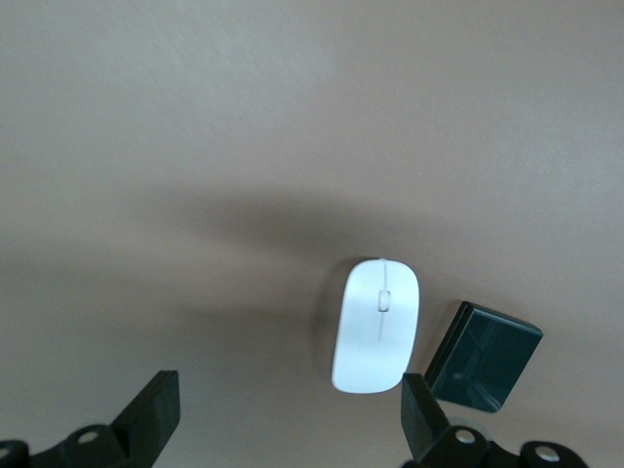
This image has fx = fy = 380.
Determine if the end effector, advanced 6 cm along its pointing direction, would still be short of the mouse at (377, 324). Yes
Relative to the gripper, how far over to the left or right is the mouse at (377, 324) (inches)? From here, 2.1 in right.
